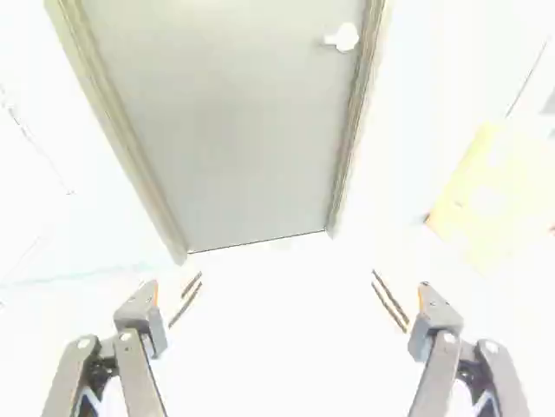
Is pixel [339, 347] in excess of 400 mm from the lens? yes
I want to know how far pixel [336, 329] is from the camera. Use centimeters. 87.0 cm
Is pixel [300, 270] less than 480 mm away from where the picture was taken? no
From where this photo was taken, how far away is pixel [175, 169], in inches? 33.3 in
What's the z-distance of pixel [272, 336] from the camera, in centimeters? 84.3 cm
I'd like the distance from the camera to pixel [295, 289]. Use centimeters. 100.2 cm
